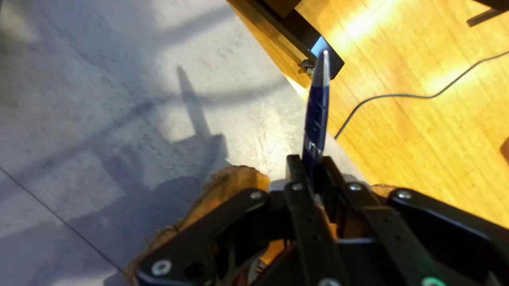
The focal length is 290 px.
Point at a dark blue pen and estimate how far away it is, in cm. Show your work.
Pixel: (317, 103)
Edges: (306, 110), (328, 112)
Apparent span = √((328 - 306)² + (112 - 110)²) = 22 px
Actual span ≈ 1.1 cm
Depth = focal length · actual span / apparent span = 290 · 1.1 / 22 = 14.5 cm
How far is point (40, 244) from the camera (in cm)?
23.0
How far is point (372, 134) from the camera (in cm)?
125.3
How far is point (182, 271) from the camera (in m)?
0.083
